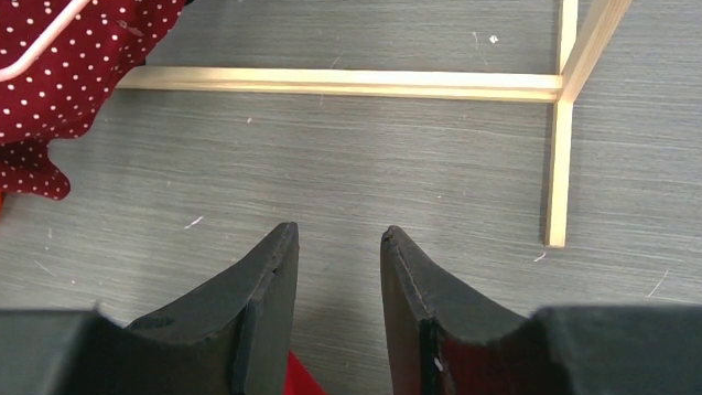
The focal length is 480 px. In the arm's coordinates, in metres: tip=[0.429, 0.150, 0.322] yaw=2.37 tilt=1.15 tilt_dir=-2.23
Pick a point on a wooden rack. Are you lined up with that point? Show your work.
Wooden rack: at (347, 81)
Going straight down, the gripper lands at: (423, 280)
Error right in the picture ≈ -0.058 m
Error up in the picture ≈ 0.182 m
Picture right, in the arm's axes = (cos(yaw), sin(yaw)) = (cos(2.37), sin(2.37)) = (-0.717, 0.697)
Picture up, in the arm's axes = (-sin(yaw), cos(yaw)) = (-0.697, -0.717)
Move = error right × picture right + error up × picture up = -0.058 × (-0.717, 0.697) + 0.182 × (-0.697, -0.717) = (-0.085, -0.171) m
New position = tip + move = (0.429, 0.150) + (-0.085, -0.171) = (0.344, -0.021) m
Distance to move = √((-0.085)² + (-0.171)²) = 0.191 m
Lined up (within 0.02 m)? 0.191 ≥ 0.02, so no
